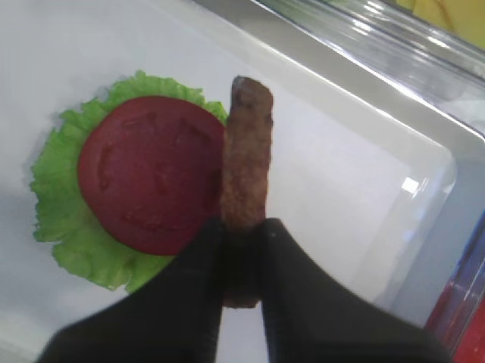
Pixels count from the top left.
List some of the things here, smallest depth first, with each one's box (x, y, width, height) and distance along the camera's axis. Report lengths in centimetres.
1. red tomato slice: [78, 96, 146, 159], 19.8 cm
2. green lettuce leaf: [30, 71, 197, 221], 20.4 cm
3. white tray: [0, 0, 485, 362], 24.7 cm

